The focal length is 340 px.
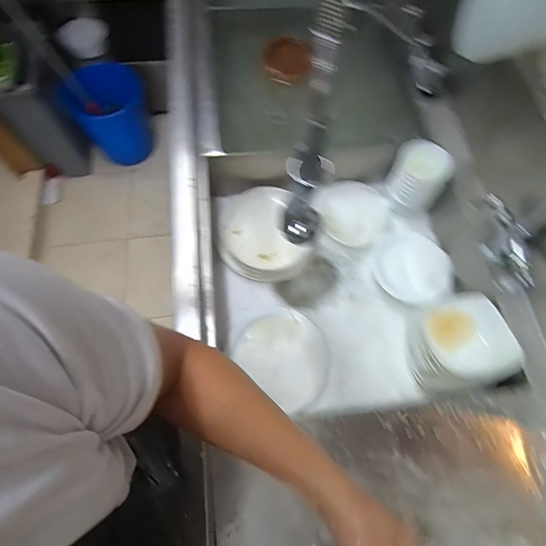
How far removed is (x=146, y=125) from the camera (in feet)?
5.263

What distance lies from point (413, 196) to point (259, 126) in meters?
0.402

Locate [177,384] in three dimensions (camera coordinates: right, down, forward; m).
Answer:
(-0.101, 0.119, 0.363)

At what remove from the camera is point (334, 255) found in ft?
2.731

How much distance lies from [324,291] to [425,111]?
507 mm

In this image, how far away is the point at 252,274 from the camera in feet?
2.697

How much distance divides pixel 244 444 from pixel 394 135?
2.510 feet

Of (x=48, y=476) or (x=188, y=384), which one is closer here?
(x=48, y=476)

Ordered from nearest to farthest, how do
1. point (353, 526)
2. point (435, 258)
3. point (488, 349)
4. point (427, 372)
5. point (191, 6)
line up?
point (353, 526)
point (488, 349)
point (427, 372)
point (435, 258)
point (191, 6)

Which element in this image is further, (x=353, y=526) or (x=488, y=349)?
(x=488, y=349)

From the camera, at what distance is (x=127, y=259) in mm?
1569

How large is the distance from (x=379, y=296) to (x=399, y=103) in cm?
49.7

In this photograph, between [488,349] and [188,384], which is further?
[488,349]

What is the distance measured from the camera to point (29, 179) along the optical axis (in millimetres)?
1572

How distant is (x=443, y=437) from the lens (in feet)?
1.903

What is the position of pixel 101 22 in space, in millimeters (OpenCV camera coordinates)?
(-711, -1037, 1415)

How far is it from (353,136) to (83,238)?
4.099 ft

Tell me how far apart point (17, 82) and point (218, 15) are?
31.58 inches

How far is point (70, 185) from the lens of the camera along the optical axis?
158.8 cm

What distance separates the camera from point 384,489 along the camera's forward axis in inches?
21.13

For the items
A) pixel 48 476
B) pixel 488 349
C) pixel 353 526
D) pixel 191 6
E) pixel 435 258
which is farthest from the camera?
pixel 191 6

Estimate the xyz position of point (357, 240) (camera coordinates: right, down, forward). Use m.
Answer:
(0.207, -0.079, 0.840)

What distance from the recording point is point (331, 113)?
2.601 ft
